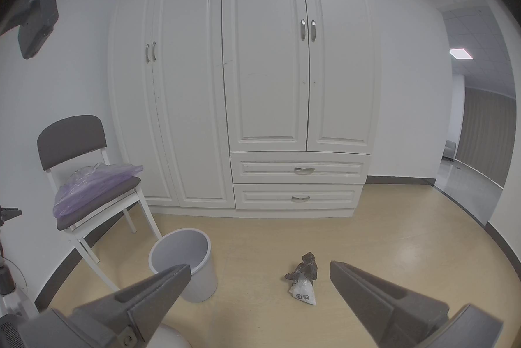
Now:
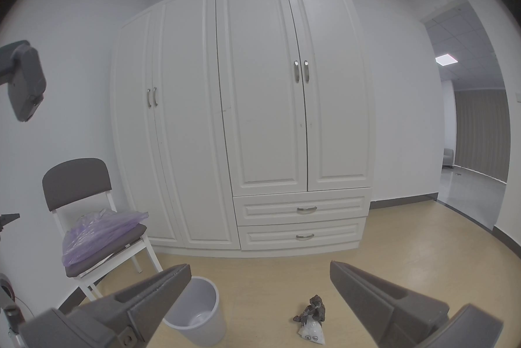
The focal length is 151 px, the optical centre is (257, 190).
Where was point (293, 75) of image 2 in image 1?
[299, 33]
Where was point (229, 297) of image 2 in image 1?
[222, 254]
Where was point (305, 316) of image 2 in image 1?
[297, 273]
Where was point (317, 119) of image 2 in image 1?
[320, 78]
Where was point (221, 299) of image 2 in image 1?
[214, 255]
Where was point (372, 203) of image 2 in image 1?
[369, 177]
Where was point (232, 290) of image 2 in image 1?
[225, 247]
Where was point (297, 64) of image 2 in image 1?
[303, 23]
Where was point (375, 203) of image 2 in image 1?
[373, 178]
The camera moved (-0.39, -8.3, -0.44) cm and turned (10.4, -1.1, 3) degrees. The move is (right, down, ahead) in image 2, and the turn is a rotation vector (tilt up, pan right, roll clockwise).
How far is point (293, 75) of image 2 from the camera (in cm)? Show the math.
Match in image 1: (299, 33)
Lens distortion: too large to triangulate
Depth ≈ 60.3 cm
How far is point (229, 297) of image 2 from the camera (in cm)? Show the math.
Match in image 1: (222, 254)
Lens distortion: too large to triangulate
Depth ≈ 67.2 cm
